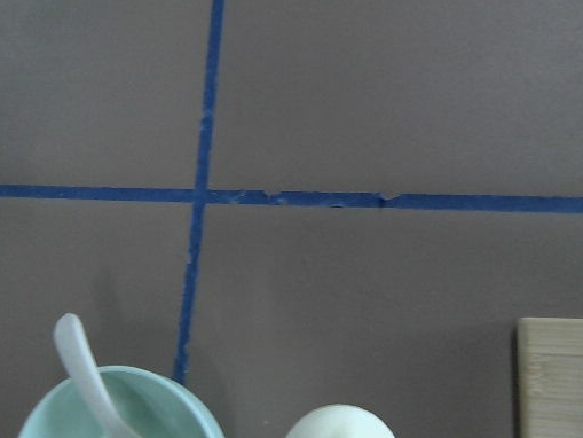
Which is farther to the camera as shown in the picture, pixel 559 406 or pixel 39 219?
pixel 39 219

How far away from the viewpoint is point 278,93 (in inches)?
14.82

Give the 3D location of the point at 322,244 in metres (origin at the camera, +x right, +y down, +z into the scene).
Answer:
(0.020, 0.017, 0.347)

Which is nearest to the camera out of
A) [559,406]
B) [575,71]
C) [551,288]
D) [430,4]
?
[559,406]

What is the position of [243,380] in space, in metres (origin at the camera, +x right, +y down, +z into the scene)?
(-0.031, 0.105, 0.343)

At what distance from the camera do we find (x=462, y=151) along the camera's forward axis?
335 mm

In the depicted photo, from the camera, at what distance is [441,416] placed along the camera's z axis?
1.007 feet

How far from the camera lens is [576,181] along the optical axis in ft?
1.026

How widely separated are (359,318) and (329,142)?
0.389 feet

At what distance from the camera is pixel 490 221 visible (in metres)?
0.322

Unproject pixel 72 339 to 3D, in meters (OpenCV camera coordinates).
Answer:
(-0.125, 0.069, 0.303)

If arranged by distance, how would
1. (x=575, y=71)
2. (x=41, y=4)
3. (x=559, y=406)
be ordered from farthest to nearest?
(x=41, y=4), (x=575, y=71), (x=559, y=406)

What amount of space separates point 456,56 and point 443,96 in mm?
29

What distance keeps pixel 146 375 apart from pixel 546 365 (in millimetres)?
222

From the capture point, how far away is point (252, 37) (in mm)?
391

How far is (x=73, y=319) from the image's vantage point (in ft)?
1.005

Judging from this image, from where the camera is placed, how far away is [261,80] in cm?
38.2

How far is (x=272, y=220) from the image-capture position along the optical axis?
359 millimetres

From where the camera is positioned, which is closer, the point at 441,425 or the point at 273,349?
the point at 441,425

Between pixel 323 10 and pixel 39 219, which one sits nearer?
pixel 323 10

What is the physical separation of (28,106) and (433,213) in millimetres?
330

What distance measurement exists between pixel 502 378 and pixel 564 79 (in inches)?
7.34

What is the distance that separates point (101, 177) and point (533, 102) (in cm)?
30.5
